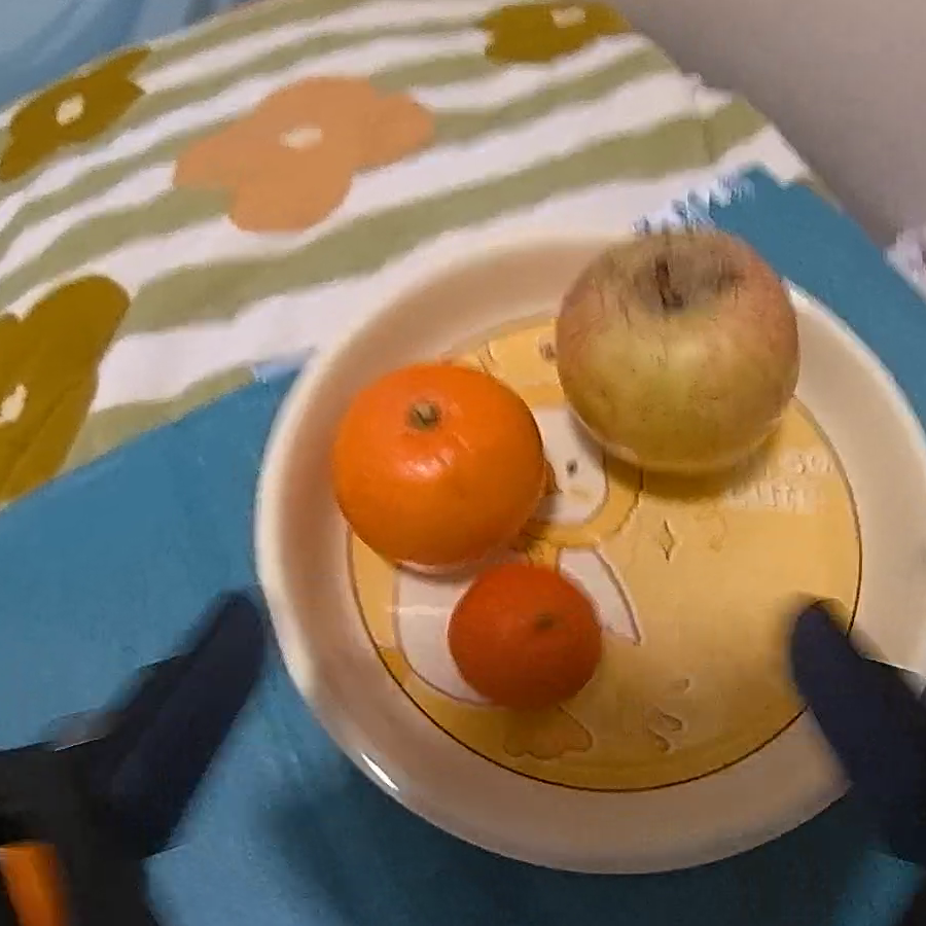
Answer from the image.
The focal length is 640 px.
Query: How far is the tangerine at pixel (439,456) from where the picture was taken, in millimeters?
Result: 150 mm from the camera.
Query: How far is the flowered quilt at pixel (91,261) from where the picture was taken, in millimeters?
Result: 502 mm from the camera.
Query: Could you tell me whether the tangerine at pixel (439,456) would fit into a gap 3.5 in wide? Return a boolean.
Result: true
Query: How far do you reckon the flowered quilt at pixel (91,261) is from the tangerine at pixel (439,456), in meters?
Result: I get 0.567 m.
